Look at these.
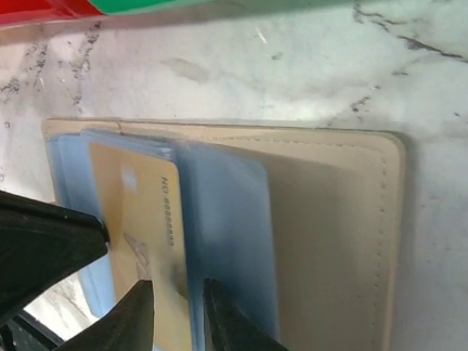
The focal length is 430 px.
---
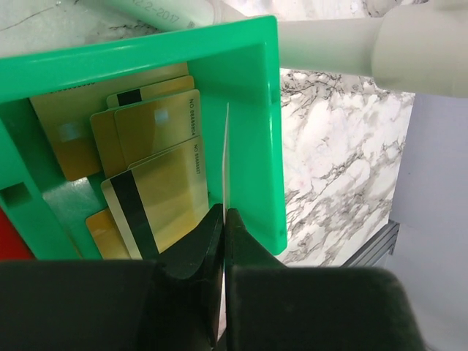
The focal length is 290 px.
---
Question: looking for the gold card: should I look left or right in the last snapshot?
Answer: left

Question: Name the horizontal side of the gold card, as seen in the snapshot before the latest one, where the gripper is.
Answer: right

